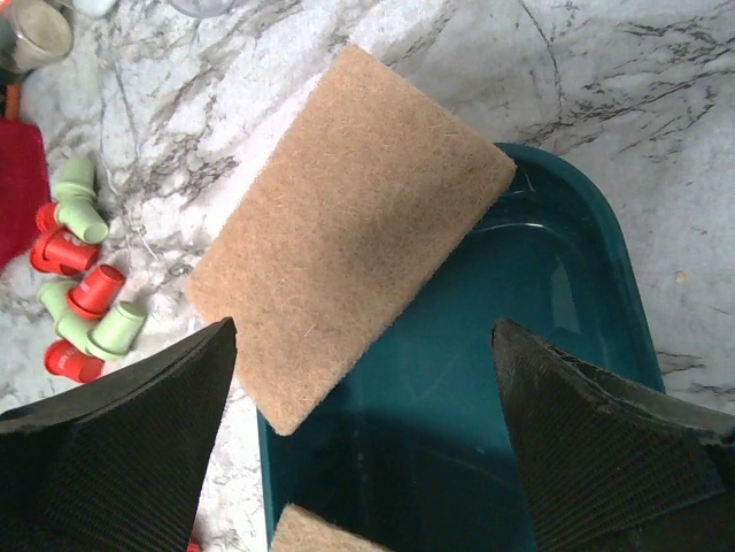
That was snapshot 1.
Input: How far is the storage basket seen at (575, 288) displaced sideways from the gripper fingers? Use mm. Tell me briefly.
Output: Probably 98 mm right.
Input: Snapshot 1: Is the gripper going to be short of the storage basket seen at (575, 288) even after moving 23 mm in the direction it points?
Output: yes
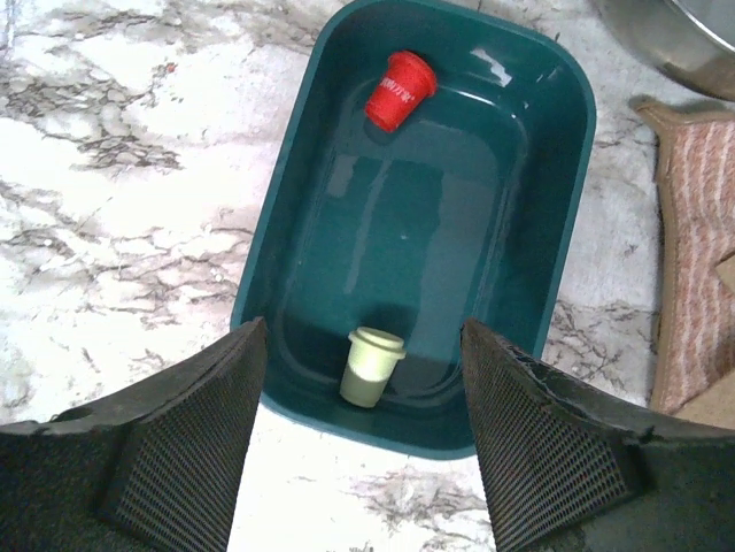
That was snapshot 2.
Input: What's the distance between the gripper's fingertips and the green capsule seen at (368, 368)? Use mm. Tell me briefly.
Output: Distance is 124 mm.
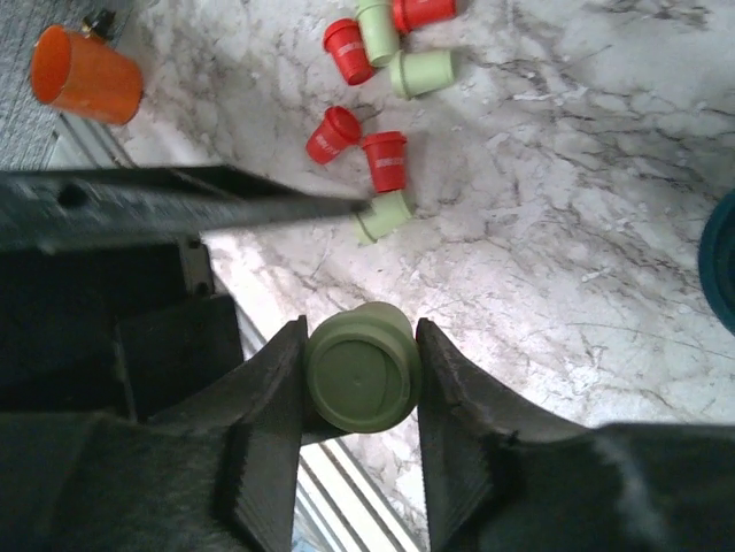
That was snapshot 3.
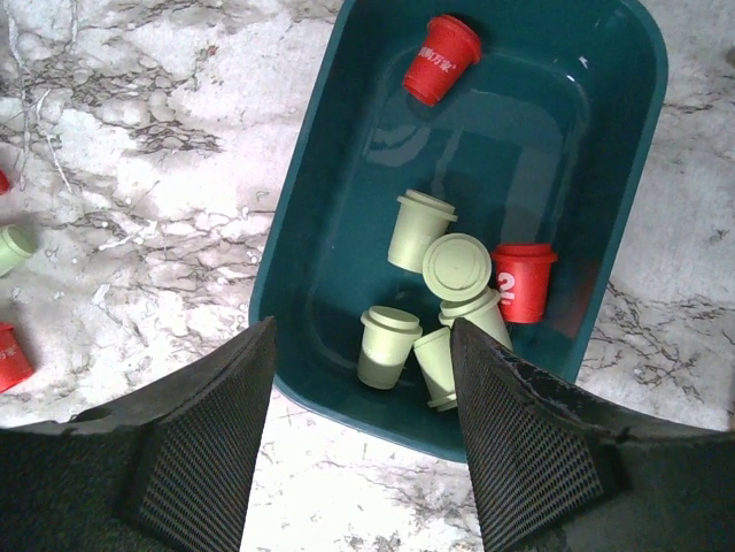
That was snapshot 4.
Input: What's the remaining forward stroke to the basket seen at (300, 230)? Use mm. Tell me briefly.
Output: Around 102 mm forward.
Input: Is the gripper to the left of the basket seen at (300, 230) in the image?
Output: no
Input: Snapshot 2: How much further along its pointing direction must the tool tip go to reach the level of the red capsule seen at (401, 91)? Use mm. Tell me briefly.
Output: I'd say 189 mm.
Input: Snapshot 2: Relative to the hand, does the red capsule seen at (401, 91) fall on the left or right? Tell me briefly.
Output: Hmm, right.
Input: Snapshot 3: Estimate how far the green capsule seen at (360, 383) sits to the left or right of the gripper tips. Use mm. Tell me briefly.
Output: 3 mm right, approximately.
